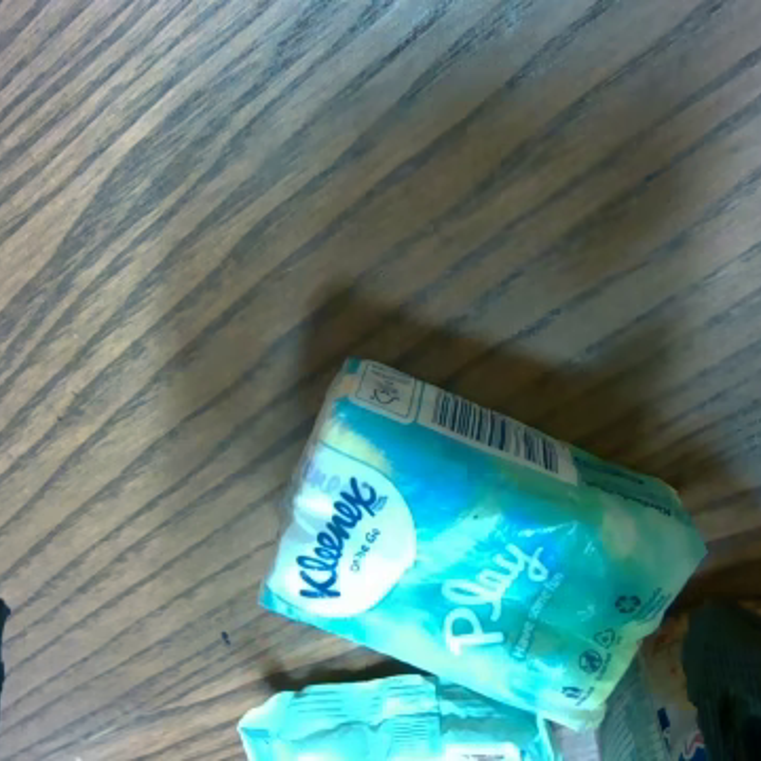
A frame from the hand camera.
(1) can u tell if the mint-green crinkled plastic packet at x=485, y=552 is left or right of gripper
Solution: Right
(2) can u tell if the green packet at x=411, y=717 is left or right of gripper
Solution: Right
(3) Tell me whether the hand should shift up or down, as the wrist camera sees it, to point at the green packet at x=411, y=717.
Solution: Down
